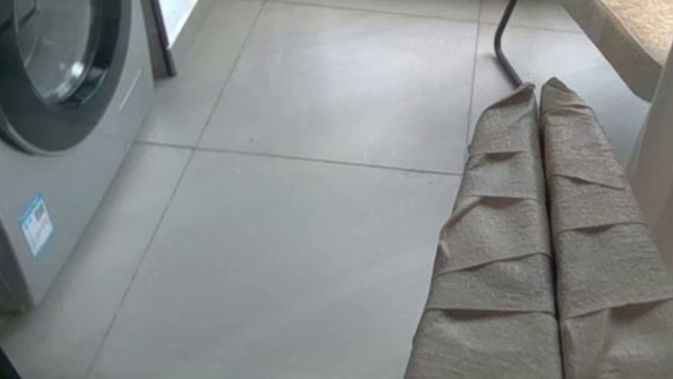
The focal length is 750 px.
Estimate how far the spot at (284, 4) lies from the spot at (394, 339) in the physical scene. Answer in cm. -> approx. 104.2cm
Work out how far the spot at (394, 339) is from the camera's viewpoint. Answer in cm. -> approx. 134.2cm
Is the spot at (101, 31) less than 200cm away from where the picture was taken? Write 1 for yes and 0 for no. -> 1
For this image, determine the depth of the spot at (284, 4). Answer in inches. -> approx. 79.5in
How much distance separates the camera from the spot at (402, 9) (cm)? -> approx. 199.2cm
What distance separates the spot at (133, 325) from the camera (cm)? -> approx. 140.6cm
